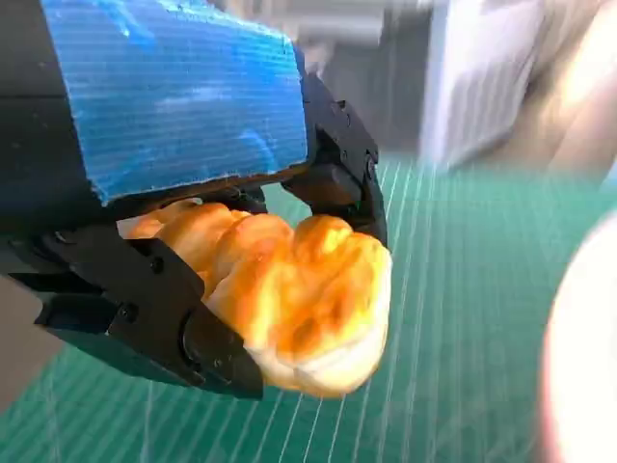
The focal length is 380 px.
Is the spot at pixel 527,185 more distant from the camera than 20 inches? Yes or no?
No
At what distance from the camera does the spot at pixel 551,191 appear?
11.1 inches
So is the spot at pixel 612,190 further from the camera than 7 inches, would you say? Yes or no?
Yes
